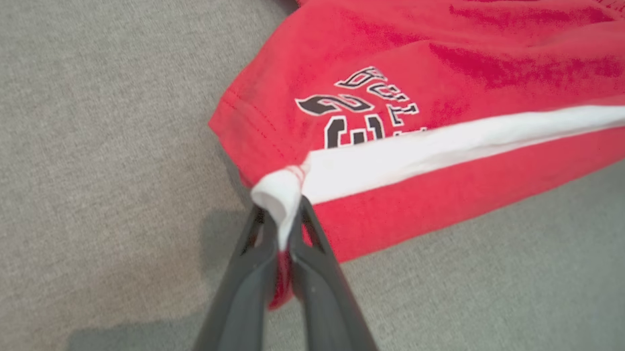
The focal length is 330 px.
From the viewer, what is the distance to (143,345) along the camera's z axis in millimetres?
164

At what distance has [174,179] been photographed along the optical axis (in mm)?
180

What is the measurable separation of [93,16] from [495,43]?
25.1 centimetres

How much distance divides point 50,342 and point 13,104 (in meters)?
0.129

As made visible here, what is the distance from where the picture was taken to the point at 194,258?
0.578ft

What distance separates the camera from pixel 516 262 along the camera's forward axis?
0.770 feet

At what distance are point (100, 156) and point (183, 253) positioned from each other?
0.071 meters

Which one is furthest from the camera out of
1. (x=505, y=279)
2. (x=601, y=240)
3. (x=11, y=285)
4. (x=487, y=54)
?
(x=601, y=240)

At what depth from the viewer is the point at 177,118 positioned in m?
0.187

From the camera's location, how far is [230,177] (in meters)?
0.188

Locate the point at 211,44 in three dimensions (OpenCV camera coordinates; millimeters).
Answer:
(-65, -84, 203)

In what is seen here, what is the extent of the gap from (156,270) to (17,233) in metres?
0.073

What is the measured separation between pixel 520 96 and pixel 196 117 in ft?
0.614

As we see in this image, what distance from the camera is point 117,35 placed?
0.190 metres

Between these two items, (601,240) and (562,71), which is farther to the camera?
(601,240)

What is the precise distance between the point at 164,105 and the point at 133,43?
0.154 ft

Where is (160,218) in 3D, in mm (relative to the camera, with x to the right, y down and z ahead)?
(-82, 23, 175)

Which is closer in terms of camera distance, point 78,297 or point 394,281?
point 78,297

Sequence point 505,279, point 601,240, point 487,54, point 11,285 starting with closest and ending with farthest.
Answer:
point 11,285 → point 487,54 → point 505,279 → point 601,240

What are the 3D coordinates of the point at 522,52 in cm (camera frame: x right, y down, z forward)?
(12.2, -7.2, 19.4)

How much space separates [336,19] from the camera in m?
0.176

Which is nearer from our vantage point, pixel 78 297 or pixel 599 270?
pixel 78 297

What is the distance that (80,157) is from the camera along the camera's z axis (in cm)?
17.0
